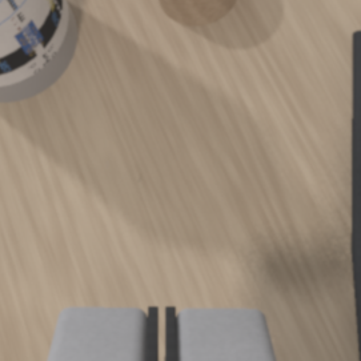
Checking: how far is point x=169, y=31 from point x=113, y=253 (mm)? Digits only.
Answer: 96
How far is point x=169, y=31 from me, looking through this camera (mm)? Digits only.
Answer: 300
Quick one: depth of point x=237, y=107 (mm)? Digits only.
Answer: 285
